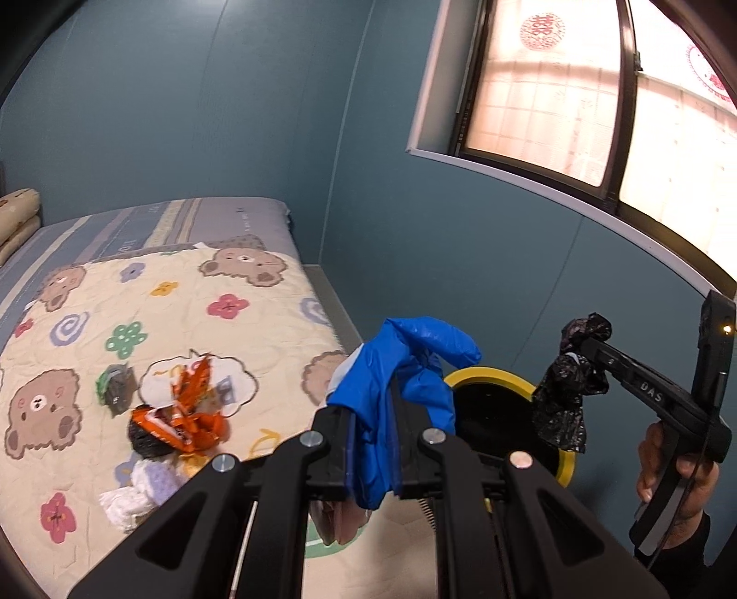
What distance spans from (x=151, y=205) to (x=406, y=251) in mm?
1417

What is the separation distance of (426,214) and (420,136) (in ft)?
1.026

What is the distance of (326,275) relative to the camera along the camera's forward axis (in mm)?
1759

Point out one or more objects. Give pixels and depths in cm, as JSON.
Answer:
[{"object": "quilt", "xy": [184, 295], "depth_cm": 51.2}, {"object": "blue glove", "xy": [406, 364], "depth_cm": 12.3}]

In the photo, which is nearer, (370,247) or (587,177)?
(587,177)

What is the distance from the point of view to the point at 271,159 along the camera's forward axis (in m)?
1.385

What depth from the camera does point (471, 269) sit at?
68.1cm

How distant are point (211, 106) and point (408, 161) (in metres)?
1.166

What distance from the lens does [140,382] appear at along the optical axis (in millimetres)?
329

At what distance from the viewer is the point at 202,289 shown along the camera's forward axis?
0.538 m

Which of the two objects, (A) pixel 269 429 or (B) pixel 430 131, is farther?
(B) pixel 430 131

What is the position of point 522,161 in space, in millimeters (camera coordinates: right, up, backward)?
(448, 440, -648)

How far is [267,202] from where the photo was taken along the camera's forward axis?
4.482 ft

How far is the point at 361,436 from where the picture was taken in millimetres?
97

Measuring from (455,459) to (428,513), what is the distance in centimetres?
28.7

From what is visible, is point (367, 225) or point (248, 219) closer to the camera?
point (248, 219)

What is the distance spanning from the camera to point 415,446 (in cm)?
7.4

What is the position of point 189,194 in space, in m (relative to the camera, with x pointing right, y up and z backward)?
(-1.030, 0.683, -1.293)
